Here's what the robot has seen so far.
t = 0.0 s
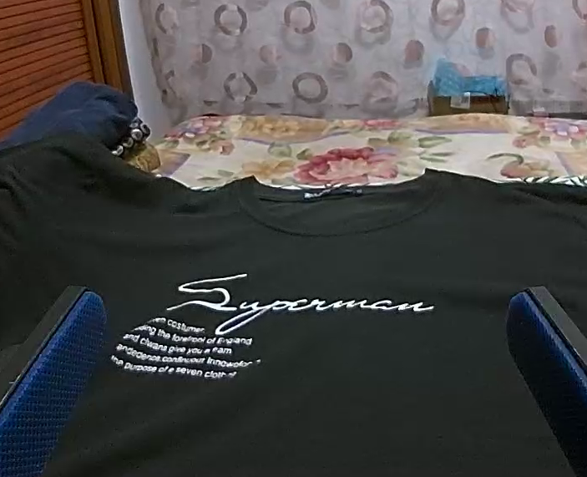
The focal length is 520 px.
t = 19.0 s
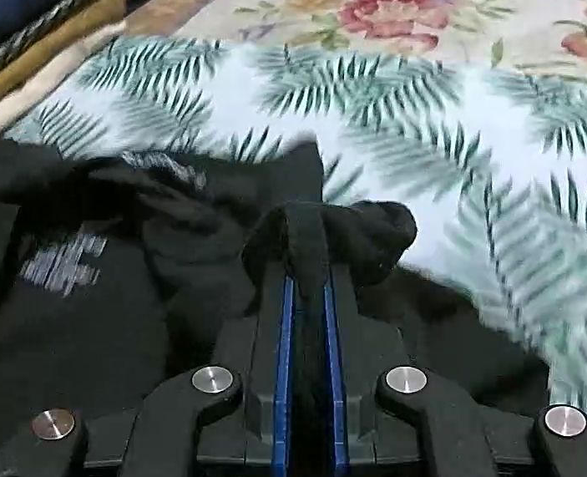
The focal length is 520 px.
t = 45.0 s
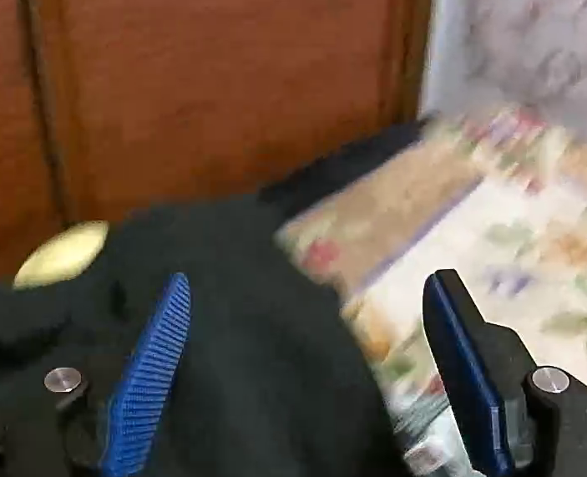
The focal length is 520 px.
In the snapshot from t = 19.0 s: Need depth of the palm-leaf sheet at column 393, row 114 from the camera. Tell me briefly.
About 33 centimeters.
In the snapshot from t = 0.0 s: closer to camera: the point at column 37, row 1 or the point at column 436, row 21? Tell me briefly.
The point at column 37, row 1 sits closer.
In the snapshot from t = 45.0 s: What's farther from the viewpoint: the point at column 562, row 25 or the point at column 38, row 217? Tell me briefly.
It's the point at column 562, row 25.
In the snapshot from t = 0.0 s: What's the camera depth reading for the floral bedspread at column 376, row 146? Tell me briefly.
Roughly 143 centimeters from the viewpoint.
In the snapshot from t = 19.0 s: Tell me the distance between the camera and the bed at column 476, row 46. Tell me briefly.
Around 94 centimeters.
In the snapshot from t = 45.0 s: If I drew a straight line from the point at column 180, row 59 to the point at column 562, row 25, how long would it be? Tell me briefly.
Roughly 146 centimeters.
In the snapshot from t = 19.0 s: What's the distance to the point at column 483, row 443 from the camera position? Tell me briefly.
I'd estimate 7 centimeters.
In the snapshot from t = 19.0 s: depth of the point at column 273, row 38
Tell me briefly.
Close to 103 centimeters.
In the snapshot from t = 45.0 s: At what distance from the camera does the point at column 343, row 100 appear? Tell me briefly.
Its depth is about 103 centimeters.
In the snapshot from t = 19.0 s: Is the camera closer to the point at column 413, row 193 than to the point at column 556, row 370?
no
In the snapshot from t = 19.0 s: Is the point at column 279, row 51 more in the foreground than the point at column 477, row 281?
no
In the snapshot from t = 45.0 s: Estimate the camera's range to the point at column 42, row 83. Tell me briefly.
Approximately 62 centimeters.
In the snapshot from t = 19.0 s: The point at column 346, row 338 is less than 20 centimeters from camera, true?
yes
